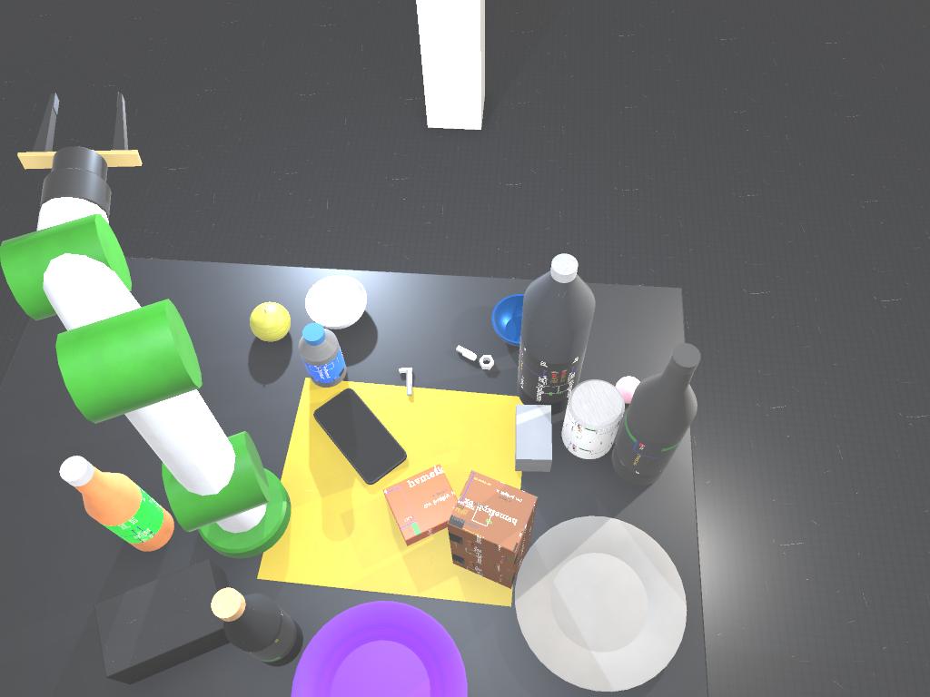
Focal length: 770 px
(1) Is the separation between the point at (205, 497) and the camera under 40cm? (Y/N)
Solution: N.
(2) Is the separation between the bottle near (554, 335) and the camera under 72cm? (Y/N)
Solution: N.
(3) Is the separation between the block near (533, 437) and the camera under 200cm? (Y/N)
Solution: Y.
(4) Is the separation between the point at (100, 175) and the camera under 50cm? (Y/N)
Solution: N.
